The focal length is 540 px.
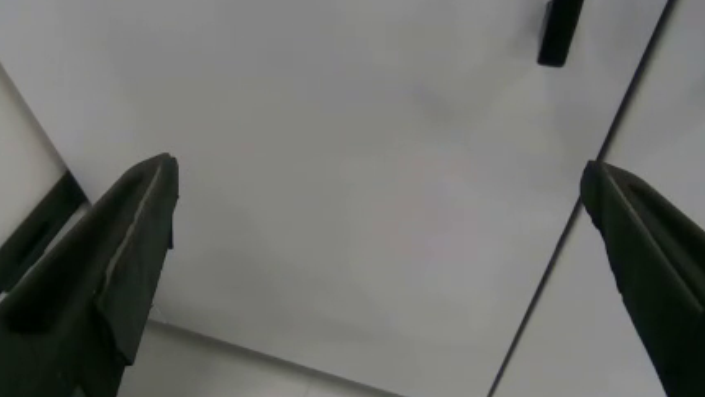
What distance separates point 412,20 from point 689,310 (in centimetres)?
19.5

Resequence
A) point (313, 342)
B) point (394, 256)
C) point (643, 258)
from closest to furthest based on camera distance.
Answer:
point (643, 258), point (394, 256), point (313, 342)

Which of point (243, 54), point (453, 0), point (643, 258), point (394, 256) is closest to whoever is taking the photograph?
point (643, 258)

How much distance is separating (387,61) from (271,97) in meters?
0.082

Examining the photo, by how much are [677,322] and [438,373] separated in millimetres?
434

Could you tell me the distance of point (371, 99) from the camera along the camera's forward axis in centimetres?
29.2

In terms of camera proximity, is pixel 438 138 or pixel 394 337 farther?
pixel 394 337

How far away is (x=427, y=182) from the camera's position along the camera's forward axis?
12.69 inches

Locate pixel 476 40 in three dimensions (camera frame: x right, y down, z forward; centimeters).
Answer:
(5.7, -7.3, 24.5)

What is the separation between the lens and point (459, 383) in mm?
500

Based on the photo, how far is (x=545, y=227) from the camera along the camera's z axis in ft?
1.037

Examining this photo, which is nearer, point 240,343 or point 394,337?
point 394,337

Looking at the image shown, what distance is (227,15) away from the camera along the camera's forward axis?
0.285 meters

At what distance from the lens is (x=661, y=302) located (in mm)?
93

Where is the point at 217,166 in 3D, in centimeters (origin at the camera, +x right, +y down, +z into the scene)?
(-9.9, -2.4, 38.8)

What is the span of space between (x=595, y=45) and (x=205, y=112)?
0.767 ft

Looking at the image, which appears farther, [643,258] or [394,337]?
[394,337]

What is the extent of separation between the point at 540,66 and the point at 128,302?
0.211 meters

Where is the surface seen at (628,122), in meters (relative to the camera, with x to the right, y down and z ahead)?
(0.129, -0.036, 0.251)

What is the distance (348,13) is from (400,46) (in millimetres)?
30

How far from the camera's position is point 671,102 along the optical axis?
23.7 centimetres

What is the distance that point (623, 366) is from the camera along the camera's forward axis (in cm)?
39.4

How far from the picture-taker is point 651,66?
0.749 feet
